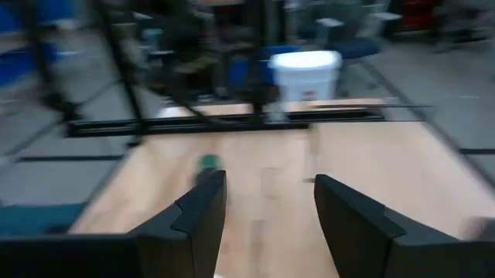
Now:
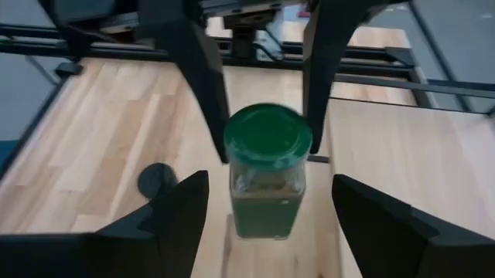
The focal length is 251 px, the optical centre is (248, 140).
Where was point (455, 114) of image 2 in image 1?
[403, 122]
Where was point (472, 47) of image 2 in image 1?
[467, 121]
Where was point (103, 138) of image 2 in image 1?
[159, 180]
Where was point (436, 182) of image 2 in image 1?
[391, 155]
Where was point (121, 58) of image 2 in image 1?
[171, 133]
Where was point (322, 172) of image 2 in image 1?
hidden
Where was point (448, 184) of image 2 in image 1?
[400, 155]
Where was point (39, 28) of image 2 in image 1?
[117, 121]
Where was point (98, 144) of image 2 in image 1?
[155, 183]
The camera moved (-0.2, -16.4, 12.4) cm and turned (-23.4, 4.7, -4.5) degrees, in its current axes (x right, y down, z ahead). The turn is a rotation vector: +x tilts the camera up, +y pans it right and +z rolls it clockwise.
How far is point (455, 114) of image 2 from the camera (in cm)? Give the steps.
In image 1: (403, 122)
Lens distortion: small
With the camera's turn undone = (403, 122) rotated by (23.4, -4.7, 4.5) degrees = (396, 26)
Shift in y = 26 - 114 = -88 px
Pixels from centre = 26 - 140 = -114 px
Depth = (focal length * move down - pixels from centre * move ahead) / shift = (251 * (-16.4) - (-114) * 12.4) / (-88) = (-4116.4 - (-1413.6)) / (-88) = -2702.8 / (-88) = 30.7 cm
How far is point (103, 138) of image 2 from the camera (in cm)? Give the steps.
In image 1: (159, 180)
Lens distortion: small
With the camera's turn undone = (159, 180) rotated by (23.4, -4.7, 4.5) degrees = (133, 67)
Shift in y = 67 - 138 = -71 px
Pixels from centre = 67 - 140 = -73 px
Depth = (focal length * move down - pixels from centre * move ahead) / shift = (251 * (-16.4) - (-73) * 12.4) / (-71) = (-4116.4 - (-905.2)) / (-71) = -3211.2 / (-71) = 45.2 cm
